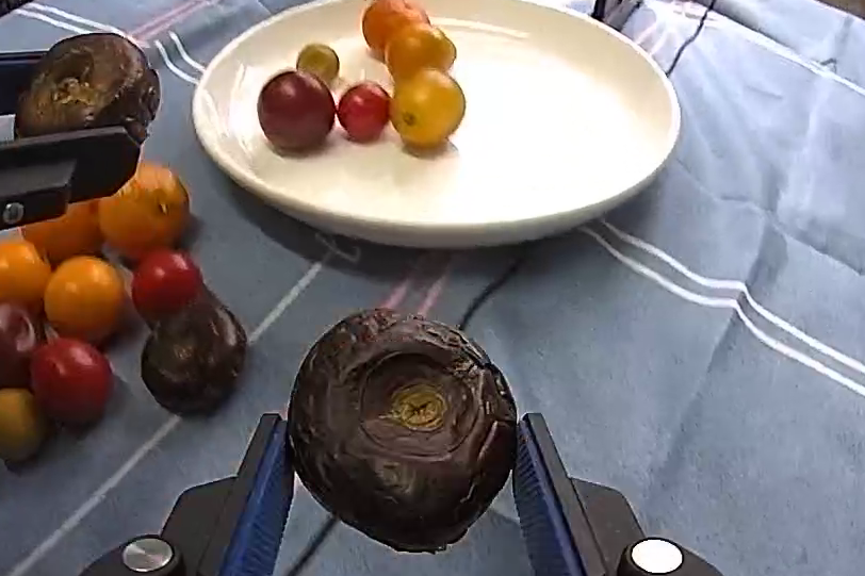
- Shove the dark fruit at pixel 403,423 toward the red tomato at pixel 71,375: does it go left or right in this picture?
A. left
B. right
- A.
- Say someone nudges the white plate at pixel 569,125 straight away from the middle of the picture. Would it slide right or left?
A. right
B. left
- A.
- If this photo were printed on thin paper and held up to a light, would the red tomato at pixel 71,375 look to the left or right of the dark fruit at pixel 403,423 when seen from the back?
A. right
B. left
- A.
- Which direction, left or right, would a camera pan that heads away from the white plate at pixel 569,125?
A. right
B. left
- B.
